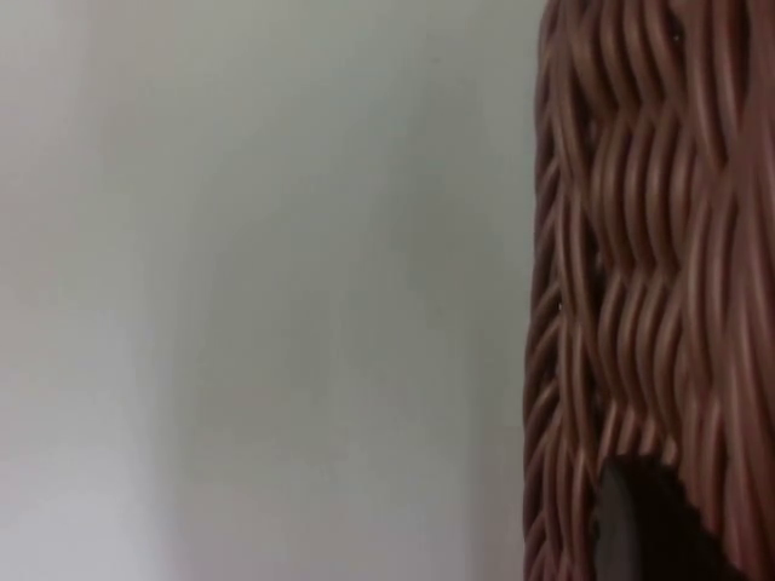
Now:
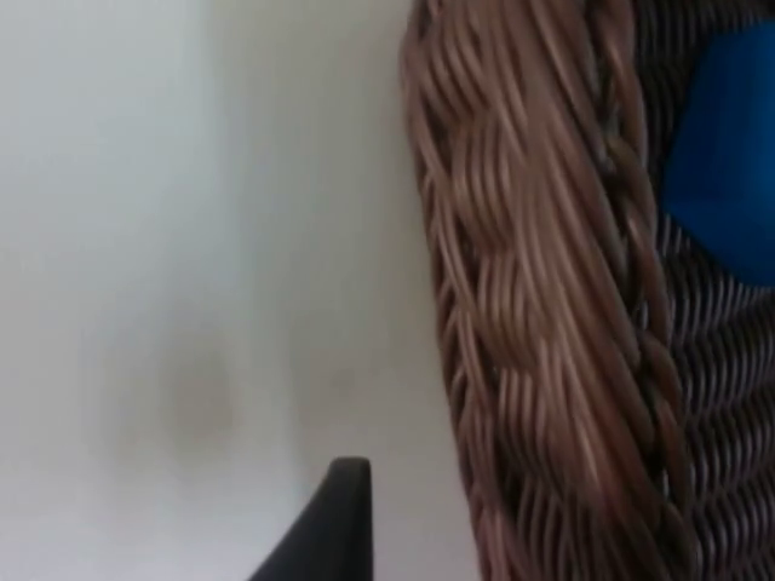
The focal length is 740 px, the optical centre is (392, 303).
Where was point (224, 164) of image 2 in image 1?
out of view
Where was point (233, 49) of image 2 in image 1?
out of view
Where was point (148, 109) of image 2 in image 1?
out of view
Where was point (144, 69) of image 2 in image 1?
out of view
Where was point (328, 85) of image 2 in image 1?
out of view
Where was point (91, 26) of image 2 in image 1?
out of view
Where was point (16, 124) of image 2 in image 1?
out of view
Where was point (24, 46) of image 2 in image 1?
out of view
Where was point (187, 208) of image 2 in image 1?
out of view
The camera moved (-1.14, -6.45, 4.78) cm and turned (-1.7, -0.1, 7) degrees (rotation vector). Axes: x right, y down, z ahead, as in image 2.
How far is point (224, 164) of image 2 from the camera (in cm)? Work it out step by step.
Same point in image 1: out of view, so can't triangulate
Estimated depth: about 15.1 cm
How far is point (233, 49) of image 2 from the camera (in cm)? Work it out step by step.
Same point in image 1: out of view, so can't triangulate
Estimated depth: about 15.1 cm
